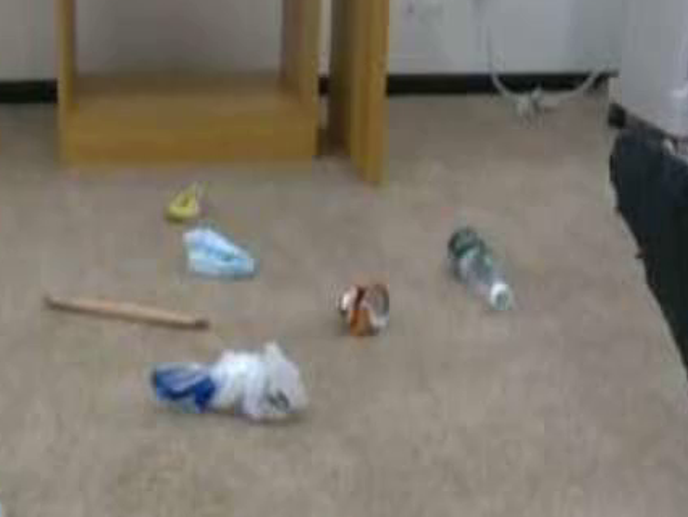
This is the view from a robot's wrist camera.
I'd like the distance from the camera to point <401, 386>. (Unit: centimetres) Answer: Its depth is about 108.1 centimetres.
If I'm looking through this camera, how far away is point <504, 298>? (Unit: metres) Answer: Maybe 1.270 metres.
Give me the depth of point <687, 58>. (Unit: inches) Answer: That's 74.8 inches.
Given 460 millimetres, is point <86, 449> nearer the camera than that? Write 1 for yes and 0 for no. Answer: 0
